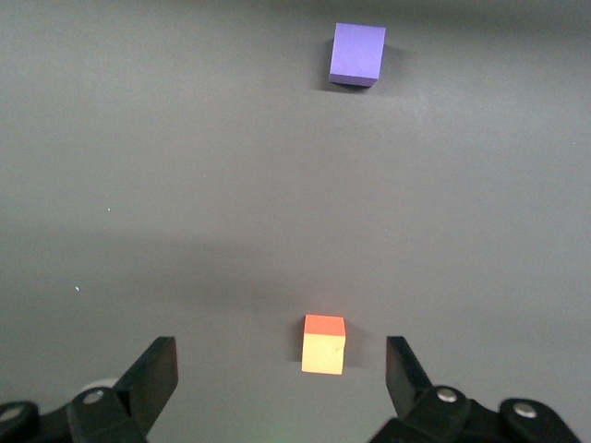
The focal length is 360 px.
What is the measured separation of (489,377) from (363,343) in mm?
215

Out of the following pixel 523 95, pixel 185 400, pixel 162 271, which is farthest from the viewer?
pixel 185 400

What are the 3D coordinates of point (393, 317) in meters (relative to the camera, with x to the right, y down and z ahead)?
(0.152, 0.151, 0.566)

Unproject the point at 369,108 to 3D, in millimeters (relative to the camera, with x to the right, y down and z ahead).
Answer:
(101, -161, 502)

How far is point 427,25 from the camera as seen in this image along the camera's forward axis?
1.560ft

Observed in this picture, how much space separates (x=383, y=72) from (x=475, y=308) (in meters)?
0.382

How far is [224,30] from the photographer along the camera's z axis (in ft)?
1.618

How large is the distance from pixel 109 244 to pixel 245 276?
22.5 cm

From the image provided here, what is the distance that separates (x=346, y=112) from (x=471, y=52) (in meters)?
0.183

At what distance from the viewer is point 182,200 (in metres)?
0.548

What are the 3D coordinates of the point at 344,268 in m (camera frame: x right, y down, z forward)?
(0.073, 0.070, 0.554)

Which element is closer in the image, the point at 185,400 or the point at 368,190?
the point at 368,190

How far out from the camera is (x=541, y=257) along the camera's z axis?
53.1 cm

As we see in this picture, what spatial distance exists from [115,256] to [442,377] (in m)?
0.569

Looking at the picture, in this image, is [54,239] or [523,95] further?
[54,239]

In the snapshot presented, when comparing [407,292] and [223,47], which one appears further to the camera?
[407,292]

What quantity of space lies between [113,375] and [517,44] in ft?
2.666

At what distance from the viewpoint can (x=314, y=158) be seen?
0.522 metres

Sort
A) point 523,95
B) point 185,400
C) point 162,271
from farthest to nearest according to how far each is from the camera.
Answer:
1. point 185,400
2. point 162,271
3. point 523,95

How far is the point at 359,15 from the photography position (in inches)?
18.82

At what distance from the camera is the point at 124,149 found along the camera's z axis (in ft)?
1.764

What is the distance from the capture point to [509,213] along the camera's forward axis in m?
0.520

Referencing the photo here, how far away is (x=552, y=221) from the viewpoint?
519 mm
